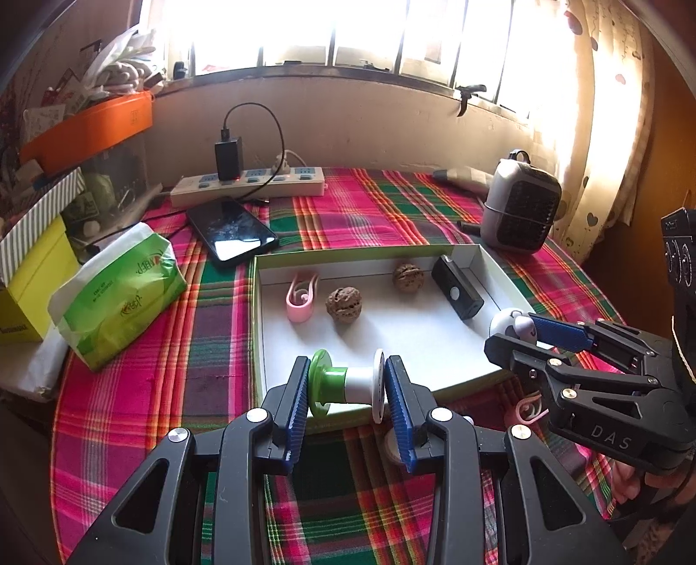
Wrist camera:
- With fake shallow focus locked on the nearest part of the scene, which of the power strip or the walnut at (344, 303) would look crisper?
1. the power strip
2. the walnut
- 2. the walnut
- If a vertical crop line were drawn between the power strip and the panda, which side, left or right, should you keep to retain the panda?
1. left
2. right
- 2. right
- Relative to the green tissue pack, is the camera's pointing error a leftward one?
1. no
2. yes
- 1. no
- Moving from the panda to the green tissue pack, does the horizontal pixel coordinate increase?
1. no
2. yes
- 1. no
